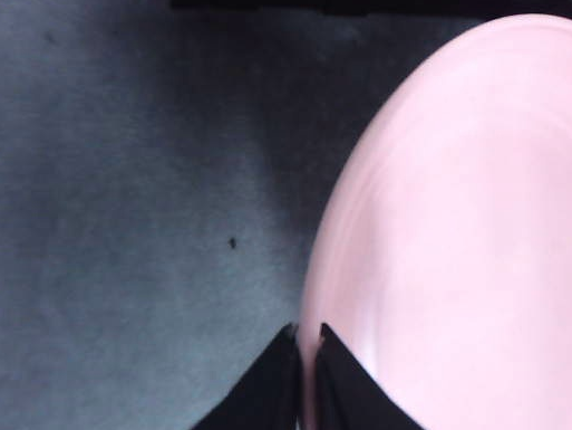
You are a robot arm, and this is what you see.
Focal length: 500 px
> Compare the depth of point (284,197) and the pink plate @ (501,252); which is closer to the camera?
the pink plate @ (501,252)
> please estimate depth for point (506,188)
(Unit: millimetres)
156 millimetres
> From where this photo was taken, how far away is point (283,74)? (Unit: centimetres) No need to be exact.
26 centimetres
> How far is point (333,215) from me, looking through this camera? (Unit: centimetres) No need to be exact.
12 centimetres
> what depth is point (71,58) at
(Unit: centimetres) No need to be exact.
23 centimetres
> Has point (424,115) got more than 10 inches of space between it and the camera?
no
